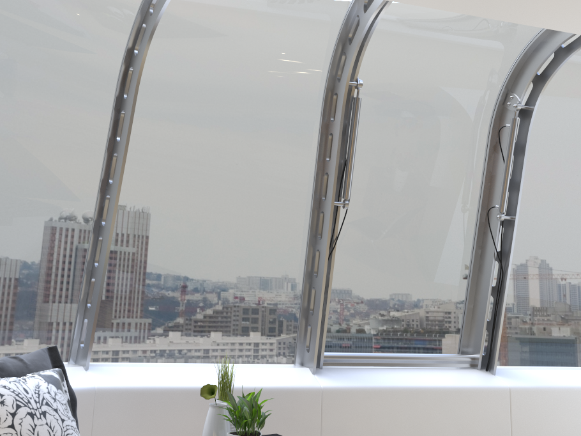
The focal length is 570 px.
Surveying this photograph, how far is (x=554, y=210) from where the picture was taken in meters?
4.95

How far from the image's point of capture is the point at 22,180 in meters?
3.63

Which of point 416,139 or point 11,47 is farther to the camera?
point 416,139

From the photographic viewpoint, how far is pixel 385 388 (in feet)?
13.7

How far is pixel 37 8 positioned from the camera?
3.42 meters

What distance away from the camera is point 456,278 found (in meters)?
4.81

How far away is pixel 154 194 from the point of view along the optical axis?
4125 millimetres

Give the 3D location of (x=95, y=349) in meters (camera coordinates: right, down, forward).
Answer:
(-1.44, 0.97, 4.18)

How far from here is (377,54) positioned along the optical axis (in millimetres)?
4212

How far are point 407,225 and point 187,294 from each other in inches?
72.4

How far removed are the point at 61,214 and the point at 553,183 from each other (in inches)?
157

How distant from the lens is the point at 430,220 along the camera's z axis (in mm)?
4676

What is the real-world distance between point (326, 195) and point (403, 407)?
1.68 meters

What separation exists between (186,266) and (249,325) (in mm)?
685

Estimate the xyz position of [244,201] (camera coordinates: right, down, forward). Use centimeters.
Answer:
(-35, -13, 429)

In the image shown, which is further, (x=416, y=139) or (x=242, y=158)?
(x=416, y=139)

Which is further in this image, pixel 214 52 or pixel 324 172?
pixel 324 172

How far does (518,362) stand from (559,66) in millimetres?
2569

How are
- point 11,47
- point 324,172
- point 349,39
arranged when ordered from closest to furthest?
point 11,47 < point 349,39 < point 324,172

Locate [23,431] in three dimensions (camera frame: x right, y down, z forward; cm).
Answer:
(-87, 69, 184)

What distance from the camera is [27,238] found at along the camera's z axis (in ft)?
12.2

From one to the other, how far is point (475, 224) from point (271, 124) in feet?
6.38

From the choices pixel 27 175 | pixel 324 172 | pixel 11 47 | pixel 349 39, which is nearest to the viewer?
pixel 11 47
